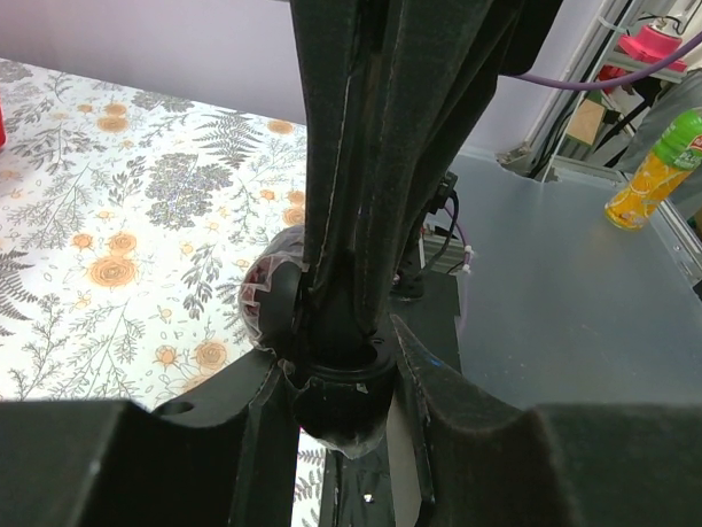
Input: Is the point at (61, 130) nearer to the point the photo was taken from than the point at (407, 114)?
Output: No
Input: From the camera's point of view, is the point at (86, 232) more than 71 cm away?
Output: No
Input: Report the point-to-point distance between the point at (12, 303) and the point at (61, 130). Tell me briefly.
Output: Around 29.5 cm, point to point.
Input: What is the depth value of the point at (336, 433)? Answer in a sentence.
Output: The depth is 9.7 cm.
Input: I want to know how far the point at (537, 331) is from the camera. Tell me briefly.
Output: Around 52.4 cm.
Input: Quick one: depth of the point at (92, 149)? Tell me briefly.
Output: Maybe 57.6 cm.
Input: Looking at this photo, what's the depth of the point at (12, 303)? Tell me briefly.
Output: Roughly 40.2 cm from the viewpoint.
Input: Compute the norm of the vector from the point at (86, 232) to the point at (537, 331). Tell me briefly.
Output: About 51.7 cm apart.
